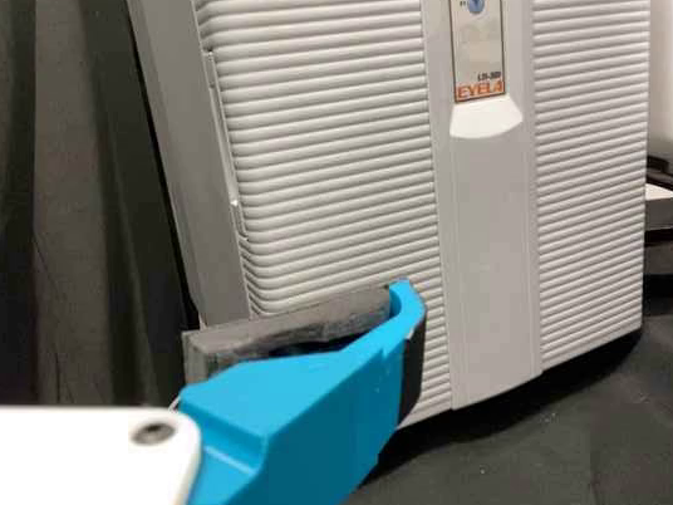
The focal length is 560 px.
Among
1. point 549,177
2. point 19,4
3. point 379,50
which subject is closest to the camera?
point 379,50

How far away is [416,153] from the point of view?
34.4 centimetres

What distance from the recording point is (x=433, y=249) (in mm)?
367

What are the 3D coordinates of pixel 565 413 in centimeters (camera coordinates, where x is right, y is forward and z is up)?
(16.9, 43.0, -11.9)

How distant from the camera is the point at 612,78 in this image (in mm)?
396

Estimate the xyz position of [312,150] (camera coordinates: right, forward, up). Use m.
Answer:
(-0.014, 0.317, 0.058)

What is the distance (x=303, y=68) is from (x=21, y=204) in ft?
1.15

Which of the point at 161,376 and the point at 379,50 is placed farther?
the point at 161,376

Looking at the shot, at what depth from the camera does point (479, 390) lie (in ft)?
1.37

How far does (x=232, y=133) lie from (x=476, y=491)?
273 millimetres

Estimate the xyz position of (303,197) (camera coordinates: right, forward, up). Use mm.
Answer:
(-19, 322, 31)

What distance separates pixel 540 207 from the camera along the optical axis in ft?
1.31

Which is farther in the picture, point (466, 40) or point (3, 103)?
point (3, 103)

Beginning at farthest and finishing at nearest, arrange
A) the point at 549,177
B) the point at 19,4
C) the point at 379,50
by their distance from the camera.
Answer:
1. the point at 19,4
2. the point at 549,177
3. the point at 379,50

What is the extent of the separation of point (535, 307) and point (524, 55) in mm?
177

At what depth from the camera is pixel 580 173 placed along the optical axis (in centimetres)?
40.6

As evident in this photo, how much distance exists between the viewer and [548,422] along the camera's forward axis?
42.5 centimetres

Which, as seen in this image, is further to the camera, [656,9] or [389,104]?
[656,9]

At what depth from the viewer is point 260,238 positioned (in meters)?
0.32

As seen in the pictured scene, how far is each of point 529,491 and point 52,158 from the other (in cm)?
47.7

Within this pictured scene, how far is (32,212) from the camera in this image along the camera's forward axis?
51.8 centimetres

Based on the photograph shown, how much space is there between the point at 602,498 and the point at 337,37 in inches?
12.48

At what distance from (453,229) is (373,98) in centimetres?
10.3
